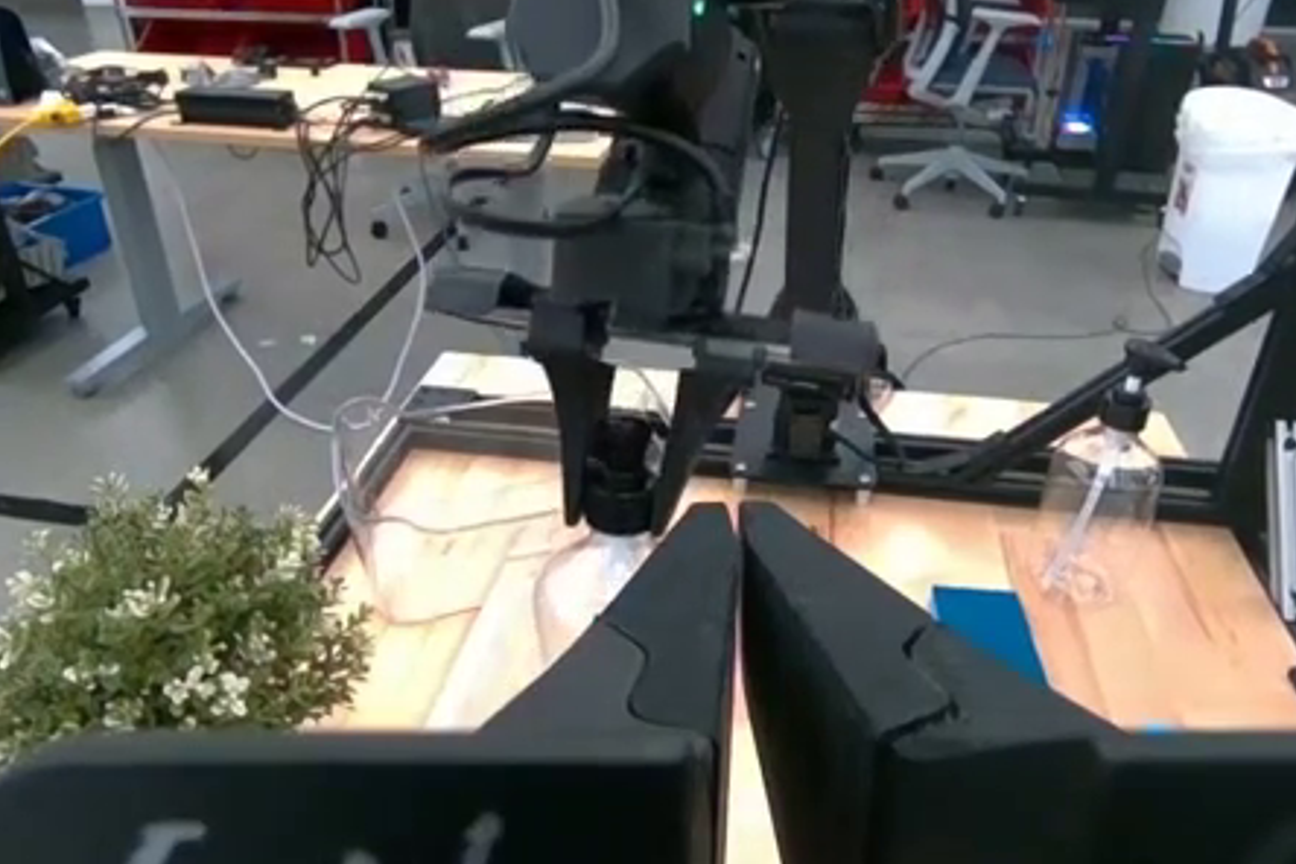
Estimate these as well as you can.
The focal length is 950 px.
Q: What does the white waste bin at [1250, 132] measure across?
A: 0.34 meters
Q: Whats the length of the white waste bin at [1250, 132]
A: 0.64 meters
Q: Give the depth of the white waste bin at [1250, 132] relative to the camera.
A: 2.95 meters
